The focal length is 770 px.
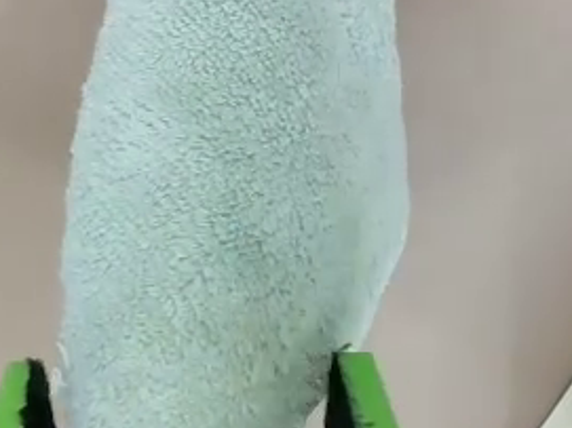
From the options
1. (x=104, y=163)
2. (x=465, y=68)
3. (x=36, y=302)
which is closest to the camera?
(x=104, y=163)

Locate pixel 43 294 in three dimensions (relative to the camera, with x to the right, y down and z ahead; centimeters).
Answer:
(-9.5, 3.2, 29.1)

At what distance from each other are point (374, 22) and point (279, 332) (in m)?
0.077

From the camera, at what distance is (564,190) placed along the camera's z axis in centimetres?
28.4

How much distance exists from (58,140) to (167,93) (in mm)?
139

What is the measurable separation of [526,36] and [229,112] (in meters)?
0.160

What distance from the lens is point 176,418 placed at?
5.04 inches

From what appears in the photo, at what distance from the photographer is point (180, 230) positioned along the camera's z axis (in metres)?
0.137

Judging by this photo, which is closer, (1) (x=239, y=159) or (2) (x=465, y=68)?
(1) (x=239, y=159)

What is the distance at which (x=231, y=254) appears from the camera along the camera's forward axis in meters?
0.139

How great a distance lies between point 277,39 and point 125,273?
0.057 m

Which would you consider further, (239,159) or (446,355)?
(446,355)

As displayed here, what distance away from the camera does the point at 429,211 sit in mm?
285

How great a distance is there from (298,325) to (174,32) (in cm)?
6.3

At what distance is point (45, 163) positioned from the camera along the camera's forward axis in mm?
272

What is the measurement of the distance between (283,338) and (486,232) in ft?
0.548

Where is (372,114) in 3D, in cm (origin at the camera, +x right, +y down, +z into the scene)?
(1.9, -2.1, 16.5)

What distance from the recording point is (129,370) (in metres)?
0.130

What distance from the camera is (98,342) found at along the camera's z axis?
132 millimetres

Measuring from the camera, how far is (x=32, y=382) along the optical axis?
133 millimetres

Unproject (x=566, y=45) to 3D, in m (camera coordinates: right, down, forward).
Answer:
(0.105, -0.060, 0.265)

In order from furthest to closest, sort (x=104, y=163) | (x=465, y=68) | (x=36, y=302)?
1. (x=36, y=302)
2. (x=465, y=68)
3. (x=104, y=163)
